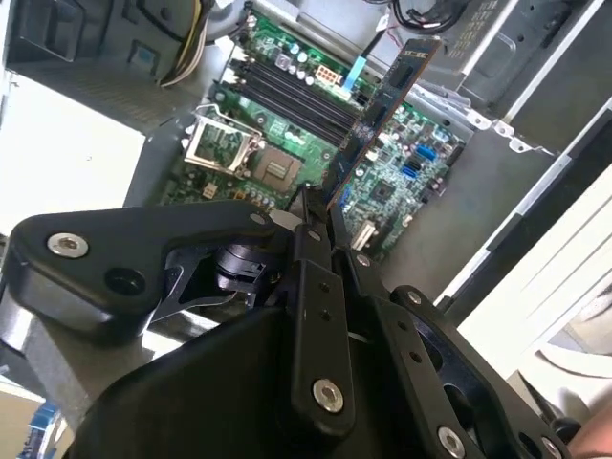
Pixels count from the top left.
1. Assess if the ram near (x=387, y=100) is at a larger distance from the camera than the main board near (x=277, y=163). Yes or no?
no
2. Is distance camera to point (x=399, y=297) smaller than 50 mm? Yes or no?
no
3. Which one is more in the foreground, point (x=89, y=87) or point (x=55, y=333)?
That would be point (x=55, y=333).
4. Is point (x=411, y=22) more than 200 mm from where the picture was taken? Yes or no?
yes
5. Tell me how far into the scene point (x=273, y=338) sits, measured from the camera. Give it in millimeters.
The depth is 80 mm.
6. Of the two, point (x=34, y=249) and point (x=609, y=130), which is closest to the camera?
Point (x=34, y=249) is in front.
7. Please estimate how far point (x=34, y=249) lies from the ram near (x=387, y=100). Give it in millimeters.
It comes to 123 mm.
8. What's the as-the-crow-flies distance from the main board near (x=277, y=163) to point (x=609, y=130), in millimeters?
approx 267 mm
